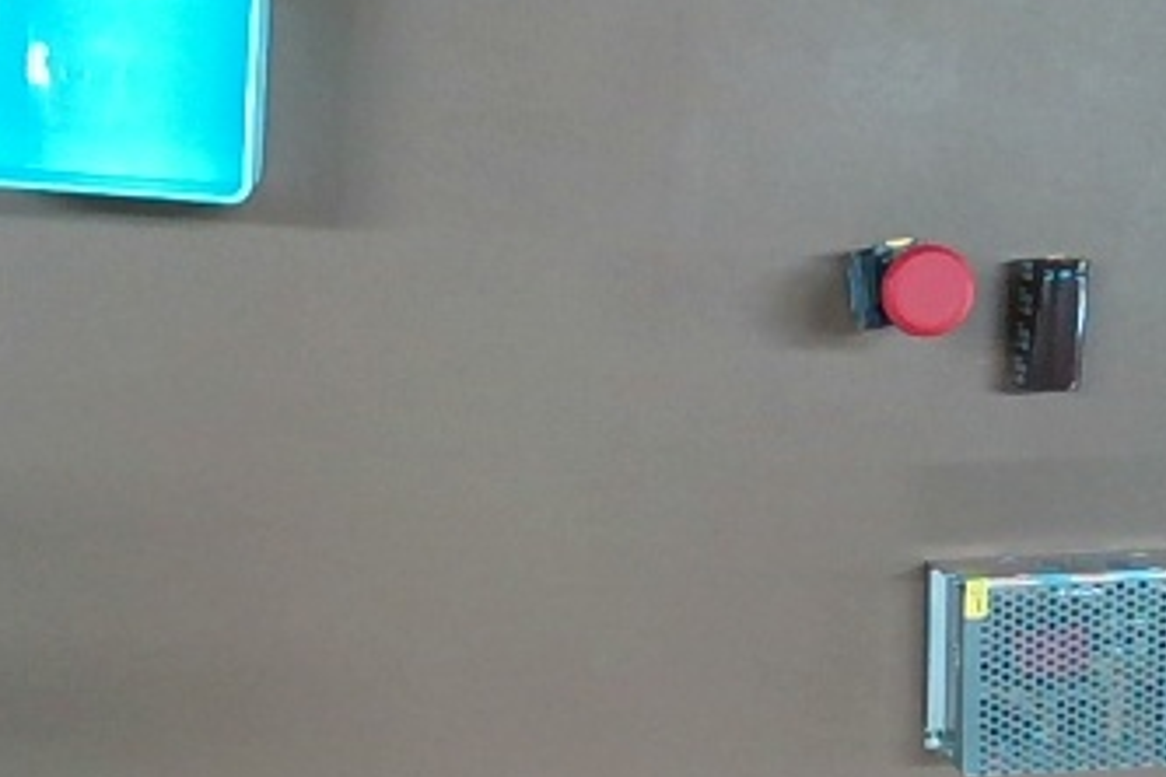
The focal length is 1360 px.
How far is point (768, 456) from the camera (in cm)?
65.2
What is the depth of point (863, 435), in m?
0.651
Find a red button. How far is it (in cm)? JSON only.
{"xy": [933, 285], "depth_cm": 56.5}
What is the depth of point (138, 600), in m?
0.663
